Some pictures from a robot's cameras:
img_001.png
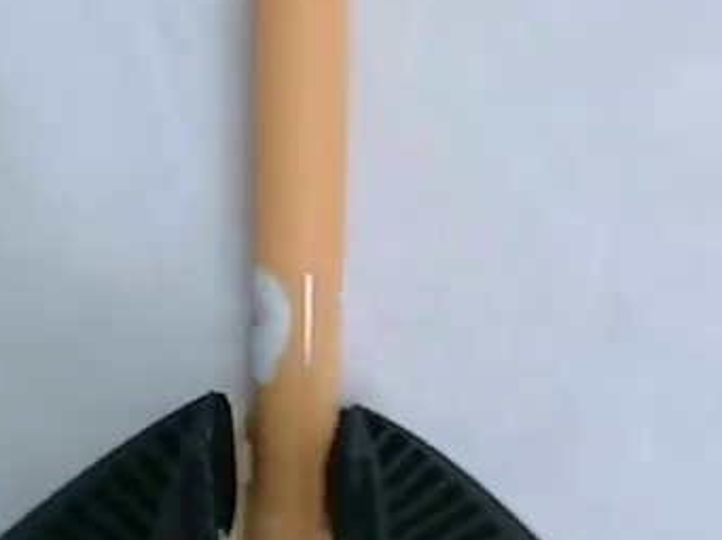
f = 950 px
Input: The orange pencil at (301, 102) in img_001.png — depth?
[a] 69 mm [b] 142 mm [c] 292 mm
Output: [b]
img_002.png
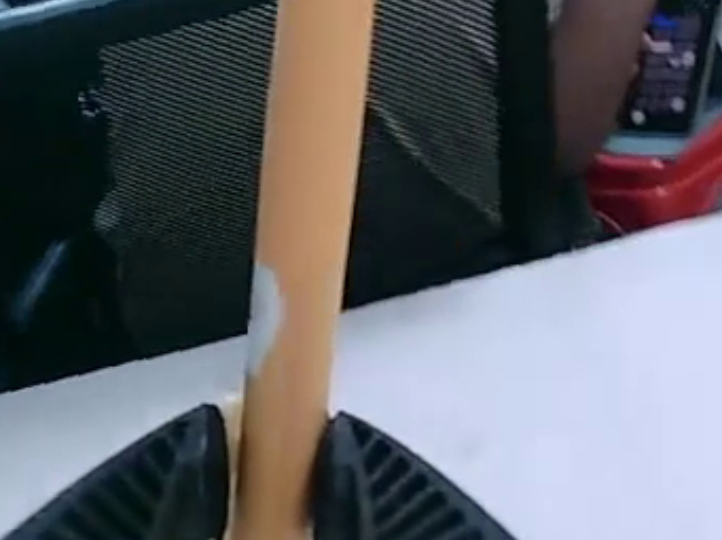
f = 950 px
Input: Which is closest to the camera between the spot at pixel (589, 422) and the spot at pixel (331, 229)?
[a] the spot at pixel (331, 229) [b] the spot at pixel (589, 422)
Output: [a]
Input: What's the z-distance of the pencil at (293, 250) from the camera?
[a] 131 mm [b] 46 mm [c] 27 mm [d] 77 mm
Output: [a]
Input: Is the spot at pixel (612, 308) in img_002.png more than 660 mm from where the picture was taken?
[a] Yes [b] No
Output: [b]
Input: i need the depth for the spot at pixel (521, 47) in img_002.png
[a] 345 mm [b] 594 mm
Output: [b]
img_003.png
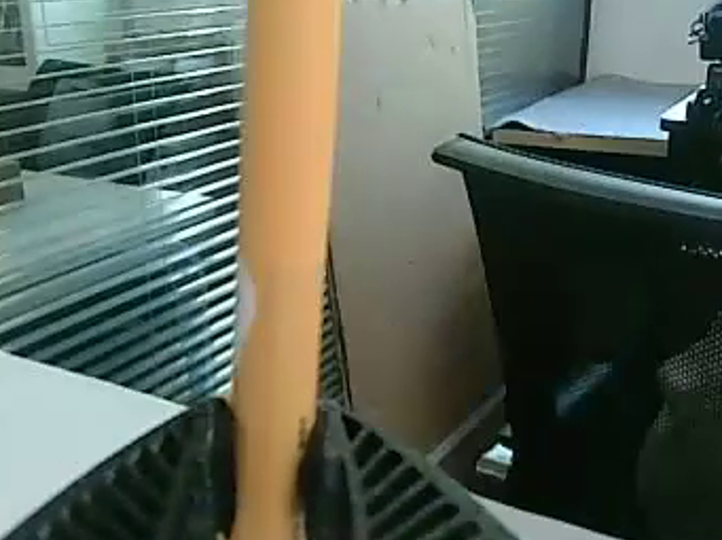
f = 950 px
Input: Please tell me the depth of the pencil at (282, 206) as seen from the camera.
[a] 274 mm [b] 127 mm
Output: [b]
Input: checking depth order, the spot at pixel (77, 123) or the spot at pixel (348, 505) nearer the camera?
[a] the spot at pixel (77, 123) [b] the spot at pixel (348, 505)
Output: [b]
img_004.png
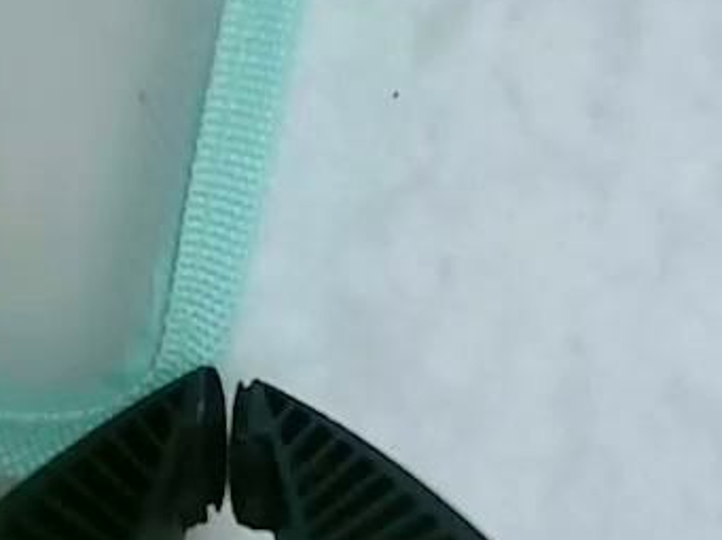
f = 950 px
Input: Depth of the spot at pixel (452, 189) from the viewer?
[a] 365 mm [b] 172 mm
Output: [b]
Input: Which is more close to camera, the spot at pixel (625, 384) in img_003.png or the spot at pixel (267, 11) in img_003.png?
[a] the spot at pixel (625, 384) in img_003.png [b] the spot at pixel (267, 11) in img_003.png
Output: [b]
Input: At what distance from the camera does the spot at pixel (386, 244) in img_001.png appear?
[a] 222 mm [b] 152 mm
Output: [b]
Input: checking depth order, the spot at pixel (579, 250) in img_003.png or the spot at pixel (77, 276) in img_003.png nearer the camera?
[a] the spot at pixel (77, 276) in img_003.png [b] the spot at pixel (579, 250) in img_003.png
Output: [b]
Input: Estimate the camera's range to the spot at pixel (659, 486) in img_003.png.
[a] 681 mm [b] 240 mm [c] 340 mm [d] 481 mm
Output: [a]
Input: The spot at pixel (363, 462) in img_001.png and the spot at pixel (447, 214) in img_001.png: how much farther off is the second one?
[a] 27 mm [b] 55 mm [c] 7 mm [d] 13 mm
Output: [a]
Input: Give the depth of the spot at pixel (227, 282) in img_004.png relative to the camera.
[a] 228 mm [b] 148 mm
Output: [b]
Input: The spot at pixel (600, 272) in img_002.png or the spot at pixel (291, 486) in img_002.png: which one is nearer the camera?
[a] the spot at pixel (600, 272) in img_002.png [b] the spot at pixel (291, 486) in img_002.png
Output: [b]
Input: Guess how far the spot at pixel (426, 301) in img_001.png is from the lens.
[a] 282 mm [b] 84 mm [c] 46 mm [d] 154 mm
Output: [d]
